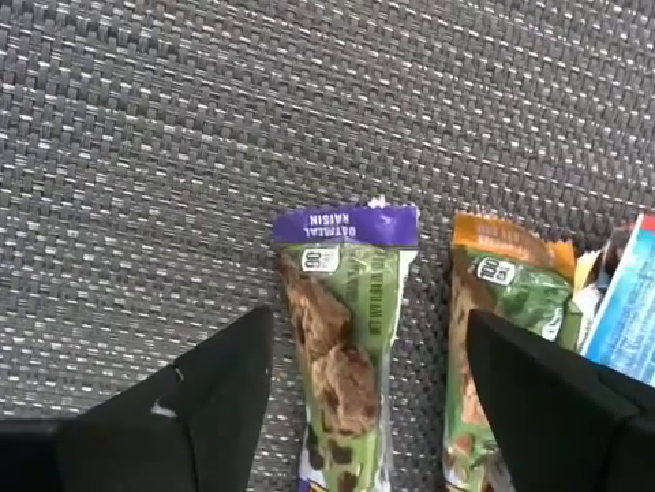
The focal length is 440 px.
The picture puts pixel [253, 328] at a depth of nine centimetres.
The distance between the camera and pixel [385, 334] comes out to twelve centimetres.
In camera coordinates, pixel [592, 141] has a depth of fifteen centimetres.
